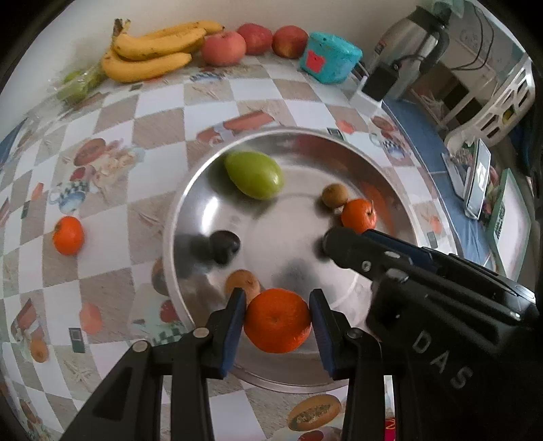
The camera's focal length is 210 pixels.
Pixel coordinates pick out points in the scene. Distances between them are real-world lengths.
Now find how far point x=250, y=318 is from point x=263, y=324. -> Looks like 0.9cm.
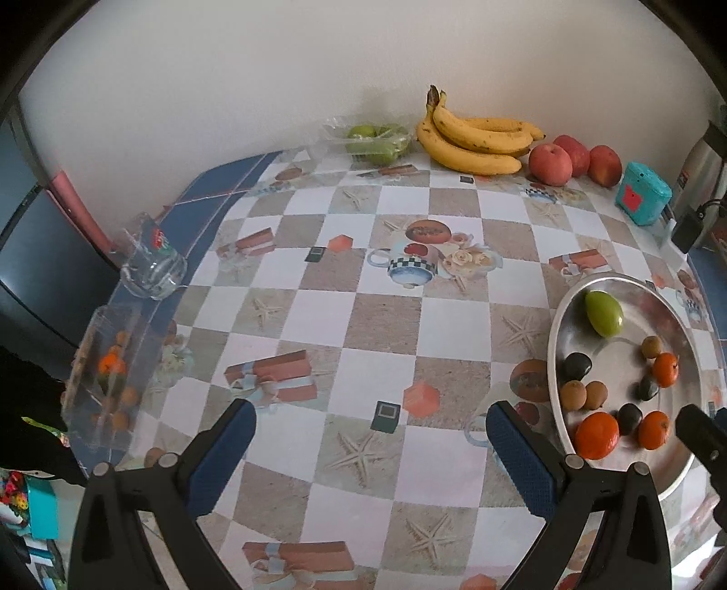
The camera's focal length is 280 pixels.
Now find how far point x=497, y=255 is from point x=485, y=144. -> Looks like 19.4cm.
